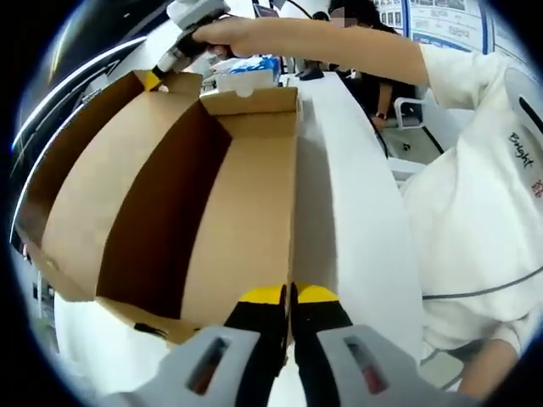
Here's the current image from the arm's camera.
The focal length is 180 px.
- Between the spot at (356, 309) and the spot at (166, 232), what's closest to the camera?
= spot at (356, 309)
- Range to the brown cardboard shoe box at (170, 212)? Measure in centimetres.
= 17.9
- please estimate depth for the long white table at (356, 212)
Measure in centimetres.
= 19.3
